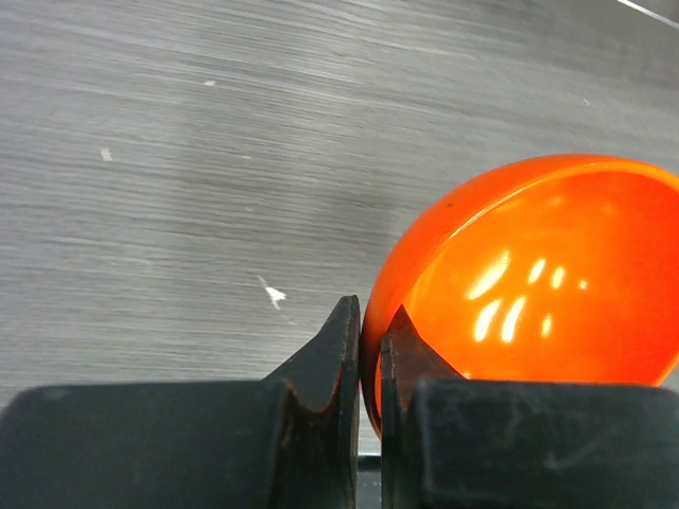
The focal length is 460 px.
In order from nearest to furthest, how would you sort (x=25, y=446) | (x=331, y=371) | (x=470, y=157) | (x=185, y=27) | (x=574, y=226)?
1. (x=25, y=446)
2. (x=331, y=371)
3. (x=574, y=226)
4. (x=185, y=27)
5. (x=470, y=157)

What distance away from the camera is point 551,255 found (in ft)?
0.498

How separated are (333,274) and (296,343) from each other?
4.8cm

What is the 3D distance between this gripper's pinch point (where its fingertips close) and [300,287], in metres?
0.137

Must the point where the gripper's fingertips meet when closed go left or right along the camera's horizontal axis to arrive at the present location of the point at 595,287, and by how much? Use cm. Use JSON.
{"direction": "right", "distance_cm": 8.1}

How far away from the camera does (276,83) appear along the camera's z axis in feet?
0.886

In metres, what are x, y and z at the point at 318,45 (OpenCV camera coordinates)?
(-0.012, -0.123, 0.271)

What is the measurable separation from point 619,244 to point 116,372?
0.872ft

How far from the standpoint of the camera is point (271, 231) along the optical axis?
27.7cm

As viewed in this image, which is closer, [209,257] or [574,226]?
[574,226]

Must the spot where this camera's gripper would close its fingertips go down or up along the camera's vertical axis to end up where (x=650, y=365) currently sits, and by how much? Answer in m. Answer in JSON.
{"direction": "down", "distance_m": 0.019}

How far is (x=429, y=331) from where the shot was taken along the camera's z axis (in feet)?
0.498

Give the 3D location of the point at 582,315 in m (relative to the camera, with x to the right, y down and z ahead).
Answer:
(0.088, 0.022, 0.158)

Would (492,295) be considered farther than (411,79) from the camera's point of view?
No

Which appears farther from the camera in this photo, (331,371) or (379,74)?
(379,74)

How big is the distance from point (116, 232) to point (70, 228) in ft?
0.077

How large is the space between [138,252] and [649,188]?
25.0 centimetres

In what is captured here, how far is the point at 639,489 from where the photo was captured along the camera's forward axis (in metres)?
0.028

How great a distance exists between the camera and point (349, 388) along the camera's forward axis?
0.078 meters

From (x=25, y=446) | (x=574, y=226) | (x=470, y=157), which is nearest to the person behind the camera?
(x=25, y=446)

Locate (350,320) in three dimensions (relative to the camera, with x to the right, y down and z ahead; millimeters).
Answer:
(3, 17, 121)

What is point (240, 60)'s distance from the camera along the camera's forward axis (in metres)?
0.267

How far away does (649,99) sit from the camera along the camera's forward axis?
0.300 meters

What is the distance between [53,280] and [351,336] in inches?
8.81

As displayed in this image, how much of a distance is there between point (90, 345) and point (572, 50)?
349mm

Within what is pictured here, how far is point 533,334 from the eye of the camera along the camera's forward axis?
163mm

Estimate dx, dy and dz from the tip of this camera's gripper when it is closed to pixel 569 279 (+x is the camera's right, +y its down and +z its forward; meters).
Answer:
(0.072, -0.010, 0.007)
